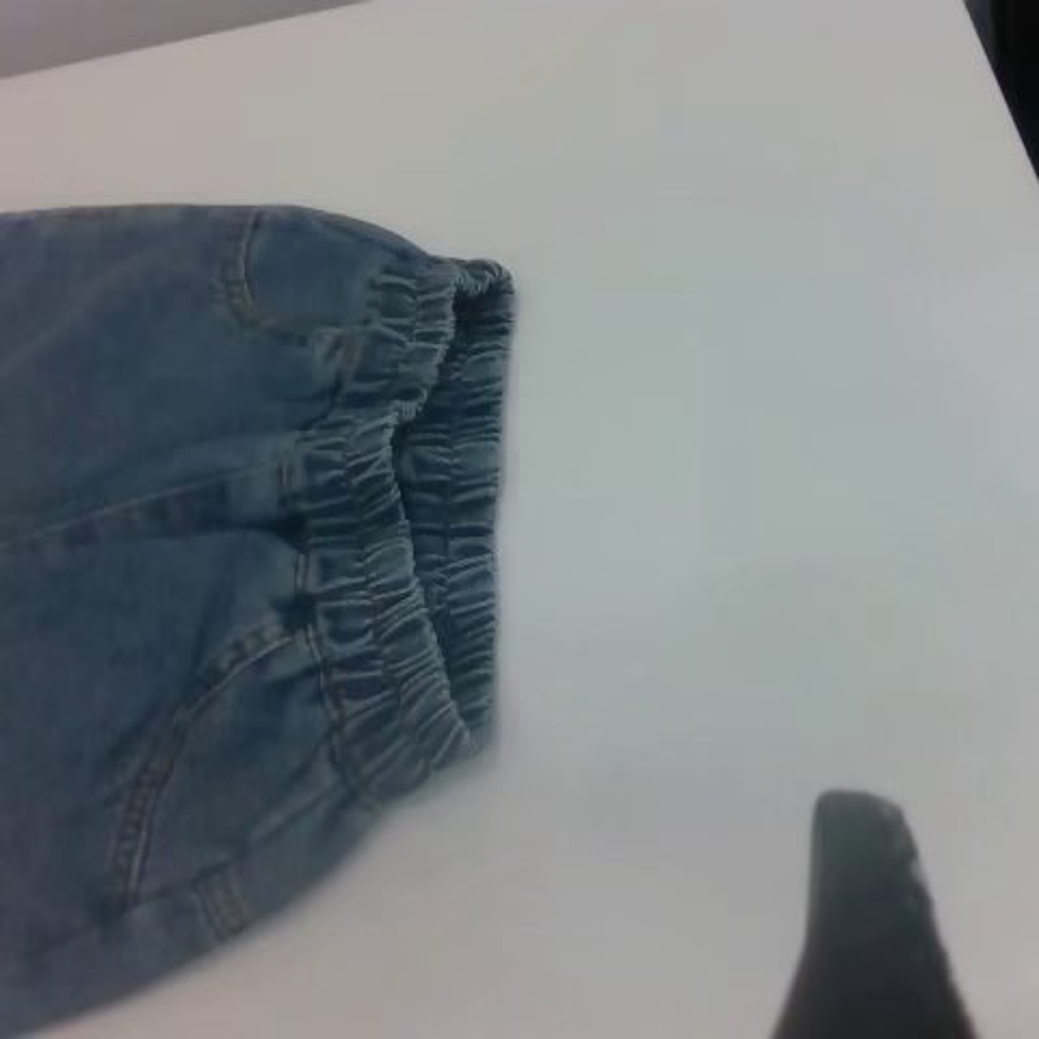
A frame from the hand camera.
Depth estimate for the waistband, please.
Options: 473mm | 321mm
Answer: 473mm
How wide is the waistband, so I know how far to open the claw?
Options: 44mm | 108mm | 28mm | 69mm
Answer: 69mm
